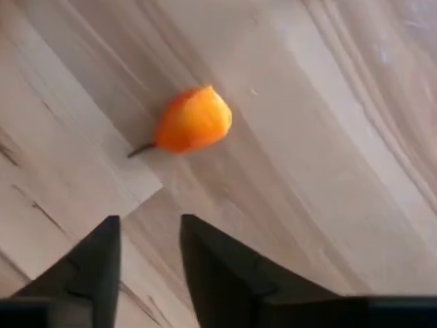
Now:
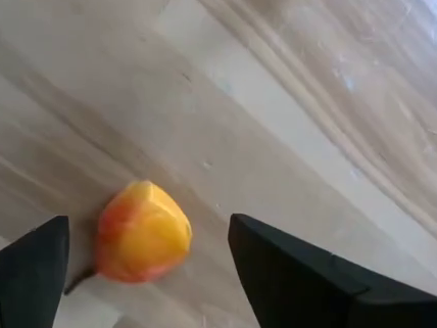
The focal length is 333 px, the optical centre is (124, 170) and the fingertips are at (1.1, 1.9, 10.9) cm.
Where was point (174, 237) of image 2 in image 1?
[218, 120]
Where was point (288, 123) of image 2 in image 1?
[324, 75]
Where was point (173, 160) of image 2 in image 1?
[229, 81]
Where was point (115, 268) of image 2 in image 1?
[169, 138]
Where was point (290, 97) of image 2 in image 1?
[331, 56]
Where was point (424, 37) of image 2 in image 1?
out of view
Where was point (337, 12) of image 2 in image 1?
out of view
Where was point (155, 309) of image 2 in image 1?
[187, 189]
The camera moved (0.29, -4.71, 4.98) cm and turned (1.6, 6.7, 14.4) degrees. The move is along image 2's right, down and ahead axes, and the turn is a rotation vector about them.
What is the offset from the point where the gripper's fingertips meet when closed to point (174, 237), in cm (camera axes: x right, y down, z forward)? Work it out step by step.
Match in image 1: (218, 120)
Lens distortion: small
Corrected for the turn = (218, 120) rotated by (-1.6, -6.7, -14.4) degrees = (164, 114)
Disparity in y = 114 - 237 = -123 px
Pixels from centre = 114 - 170 = -56 px
Depth = (focal length * move down - pixels from centre * move ahead) / disparity = (333 * (-4.71) - (-56) * 4.98) / (-123) = (-1568.43 - (-278.88)) / (-123) = -1289.55 / (-123) = 10.5 cm
Right of the camera = (x - centre x) * depth / focal length = (174 - 124) * 10.5 / 333 = 1.6 cm
Down from the camera = (y - centre y) * depth / focal length = (237 - 170) * 10.5 / 333 = 2.1 cm
Offset = (right, down, depth) - fingertips = (1.6, 2.1, 10.5) - (1.1, 1.9, 10.9) = (0.5, 0.2, -0.4) cm
If I closed now, would that point be between the fingertips? yes
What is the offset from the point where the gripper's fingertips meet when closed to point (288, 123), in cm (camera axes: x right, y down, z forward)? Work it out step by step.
Match in image 1: (324, 75)
Lens distortion: small
Corrected for the turn = (324, 75) rotated by (-1.6, -6.7, -14.4) degrees = (247, 51)
Disparity in y = 51 - 123 = -72 px
Pixels from centre = 51 - 170 = -119 px
Depth = (focal length * move down - pixels from centre * move ahead) / disparity = (333 * (-4.71) - (-119) * 4.98) / (-72) = (-1568.43 - (-592.62)) / (-72) = -975.81 / (-72) = 13.6 cm
Right of the camera = (x - centre x) * depth / focal length = (288 - 124) * 13.6 / 333 = 6.7 cm
Down from the camera = (y - centre y) * depth / focal length = (123 - 170) * 13.6 / 333 = -1.9 cm
Offset = (right, down, depth) - fingertips = (6.7, -1.9, 13.6) - (1.1, 1.9, 10.9) = (5.6, -3.8, 2.7) cm
If I closed now, would that point be between the fingertips? no
